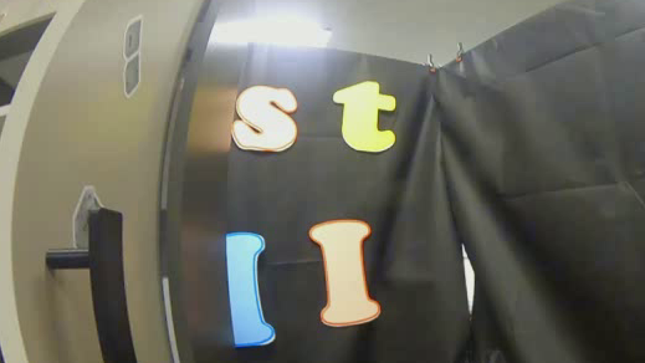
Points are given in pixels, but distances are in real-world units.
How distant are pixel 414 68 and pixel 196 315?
1132 millimetres

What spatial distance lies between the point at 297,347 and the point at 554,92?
89.6 centimetres

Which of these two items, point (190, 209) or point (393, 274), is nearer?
point (190, 209)

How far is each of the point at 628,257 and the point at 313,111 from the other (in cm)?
87.6

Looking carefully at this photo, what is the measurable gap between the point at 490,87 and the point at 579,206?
47.4cm

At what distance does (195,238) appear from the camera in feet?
1.354

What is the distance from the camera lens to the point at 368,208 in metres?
1.056

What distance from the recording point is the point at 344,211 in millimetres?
1035

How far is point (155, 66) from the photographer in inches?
13.48

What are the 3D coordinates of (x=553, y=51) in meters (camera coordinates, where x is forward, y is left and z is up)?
(0.750, -0.482, 0.365)

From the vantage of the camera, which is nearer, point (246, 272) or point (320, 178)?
point (246, 272)

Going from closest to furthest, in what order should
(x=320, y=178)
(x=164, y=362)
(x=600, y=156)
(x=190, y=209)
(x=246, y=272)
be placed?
(x=164, y=362)
(x=190, y=209)
(x=600, y=156)
(x=246, y=272)
(x=320, y=178)

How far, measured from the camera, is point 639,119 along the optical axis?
0.519 meters

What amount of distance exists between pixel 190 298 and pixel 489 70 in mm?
952

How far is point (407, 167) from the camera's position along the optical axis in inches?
44.22

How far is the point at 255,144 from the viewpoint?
1.010 metres

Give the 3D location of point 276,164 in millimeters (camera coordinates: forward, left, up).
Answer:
(1017, 120, 51)

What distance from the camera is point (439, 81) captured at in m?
1.197

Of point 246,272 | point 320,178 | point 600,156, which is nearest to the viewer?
point 600,156

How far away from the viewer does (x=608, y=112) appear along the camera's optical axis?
0.586 m

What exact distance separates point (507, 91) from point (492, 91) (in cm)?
6.1

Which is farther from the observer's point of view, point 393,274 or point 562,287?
point 393,274

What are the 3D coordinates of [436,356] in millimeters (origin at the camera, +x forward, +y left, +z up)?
(894, -277, -509)
